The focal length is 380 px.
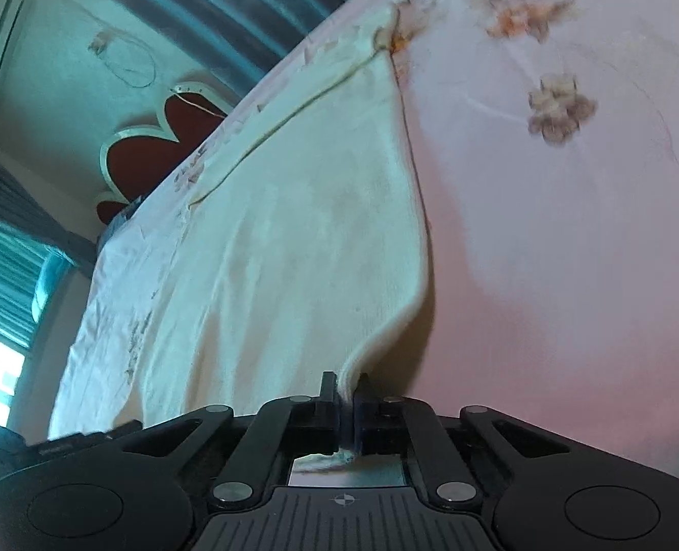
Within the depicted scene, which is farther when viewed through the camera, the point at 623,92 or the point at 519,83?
the point at 519,83

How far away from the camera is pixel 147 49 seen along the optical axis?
1.613m

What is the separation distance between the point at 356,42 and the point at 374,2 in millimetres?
186

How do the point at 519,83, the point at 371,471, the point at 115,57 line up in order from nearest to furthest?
the point at 371,471 → the point at 519,83 → the point at 115,57

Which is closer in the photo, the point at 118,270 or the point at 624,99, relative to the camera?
the point at 624,99

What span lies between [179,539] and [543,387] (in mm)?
128

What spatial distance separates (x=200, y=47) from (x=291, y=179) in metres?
1.745

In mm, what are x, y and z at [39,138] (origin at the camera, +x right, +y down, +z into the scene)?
(-2114, -994, 1933)

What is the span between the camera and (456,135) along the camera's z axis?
0.742 ft

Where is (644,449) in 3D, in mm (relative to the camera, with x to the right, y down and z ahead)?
(100, 56, 84)

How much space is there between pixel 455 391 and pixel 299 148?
0.319 metres

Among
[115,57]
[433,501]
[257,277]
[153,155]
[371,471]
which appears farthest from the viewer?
[153,155]

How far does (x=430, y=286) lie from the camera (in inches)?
7.26

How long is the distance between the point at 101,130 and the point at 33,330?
4.540 ft

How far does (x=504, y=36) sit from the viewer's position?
0.241 meters

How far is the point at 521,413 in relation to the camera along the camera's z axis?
0.405ft

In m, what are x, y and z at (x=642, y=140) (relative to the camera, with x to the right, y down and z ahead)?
(0.142, -0.066, 0.128)

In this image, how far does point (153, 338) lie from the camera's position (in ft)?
1.403

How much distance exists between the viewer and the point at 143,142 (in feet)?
6.630

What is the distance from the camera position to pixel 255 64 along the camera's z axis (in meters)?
1.658

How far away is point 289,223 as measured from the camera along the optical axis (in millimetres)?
312

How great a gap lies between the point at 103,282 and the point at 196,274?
70.2 centimetres

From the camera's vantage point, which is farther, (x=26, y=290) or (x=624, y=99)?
(x=26, y=290)
